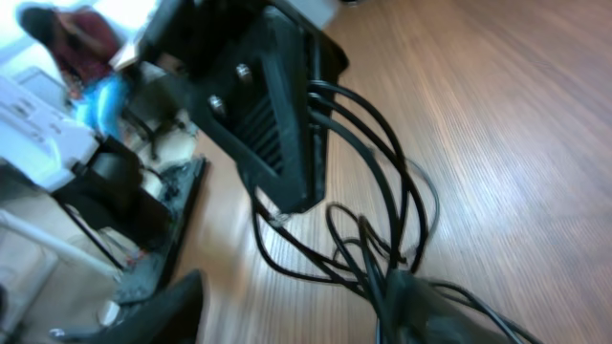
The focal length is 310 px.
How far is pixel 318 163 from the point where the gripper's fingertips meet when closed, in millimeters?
48

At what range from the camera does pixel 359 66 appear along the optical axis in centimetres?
53.1

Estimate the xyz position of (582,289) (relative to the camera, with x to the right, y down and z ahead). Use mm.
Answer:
(198, 84, 218)

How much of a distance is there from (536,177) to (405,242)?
0.133 metres

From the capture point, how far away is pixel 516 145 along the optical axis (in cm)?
31.0

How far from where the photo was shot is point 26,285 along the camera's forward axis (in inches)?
84.21

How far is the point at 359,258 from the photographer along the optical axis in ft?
1.001

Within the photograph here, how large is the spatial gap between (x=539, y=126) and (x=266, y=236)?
1.043 ft

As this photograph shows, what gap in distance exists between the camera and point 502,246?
0.844 feet

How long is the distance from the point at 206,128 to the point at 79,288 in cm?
235.3

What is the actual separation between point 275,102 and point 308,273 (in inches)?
9.33

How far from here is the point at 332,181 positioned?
0.387m

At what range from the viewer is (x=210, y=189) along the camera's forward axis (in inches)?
19.15

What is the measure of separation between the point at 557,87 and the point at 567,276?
21.7 centimetres

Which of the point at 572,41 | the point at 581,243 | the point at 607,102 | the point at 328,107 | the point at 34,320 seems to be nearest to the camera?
the point at 328,107

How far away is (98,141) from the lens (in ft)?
1.116

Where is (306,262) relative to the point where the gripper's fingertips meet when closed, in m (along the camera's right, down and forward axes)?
(0.004, 0.062, 0.233)

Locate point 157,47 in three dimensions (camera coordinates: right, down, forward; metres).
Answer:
(-0.065, -0.056, 0.138)

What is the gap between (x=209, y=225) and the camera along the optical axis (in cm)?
43.2

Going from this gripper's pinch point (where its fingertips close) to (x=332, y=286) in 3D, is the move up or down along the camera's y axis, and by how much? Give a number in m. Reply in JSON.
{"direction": "down", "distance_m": 0.077}

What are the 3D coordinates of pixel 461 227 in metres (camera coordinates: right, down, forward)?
(0.145, 0.052, 0.282)

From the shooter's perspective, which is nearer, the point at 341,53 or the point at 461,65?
the point at 341,53

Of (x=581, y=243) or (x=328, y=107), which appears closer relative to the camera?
(x=328, y=107)

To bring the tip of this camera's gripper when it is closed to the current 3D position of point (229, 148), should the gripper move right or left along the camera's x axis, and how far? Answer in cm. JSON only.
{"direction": "left", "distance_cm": 3.3}

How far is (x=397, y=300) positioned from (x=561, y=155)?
29.1 cm

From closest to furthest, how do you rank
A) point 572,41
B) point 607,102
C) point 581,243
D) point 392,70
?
point 581,243 < point 607,102 < point 572,41 < point 392,70

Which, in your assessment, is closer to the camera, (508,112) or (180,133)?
(508,112)
